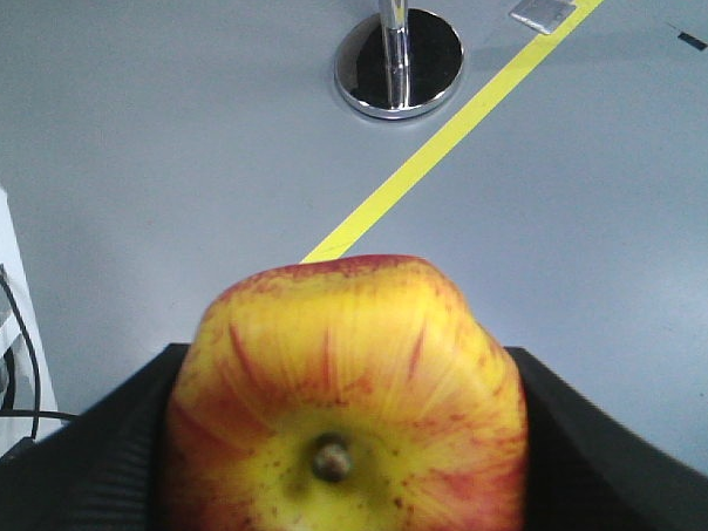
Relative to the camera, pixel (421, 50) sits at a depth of 1.37 meters.
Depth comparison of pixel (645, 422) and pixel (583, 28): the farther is pixel (583, 28).
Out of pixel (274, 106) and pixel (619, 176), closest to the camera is pixel (619, 176).
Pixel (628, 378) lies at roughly 1.07 meters from the camera.
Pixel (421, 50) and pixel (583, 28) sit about 0.39 meters from each other.
